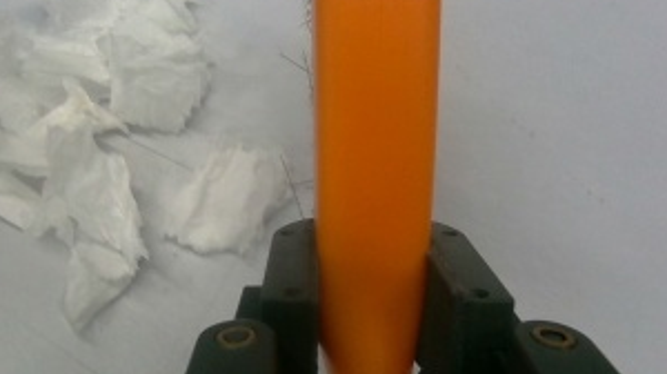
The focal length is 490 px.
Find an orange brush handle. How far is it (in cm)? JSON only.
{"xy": [376, 16], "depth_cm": 8.1}
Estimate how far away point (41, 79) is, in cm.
23.8
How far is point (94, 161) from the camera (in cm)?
21.7
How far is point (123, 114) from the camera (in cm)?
22.0
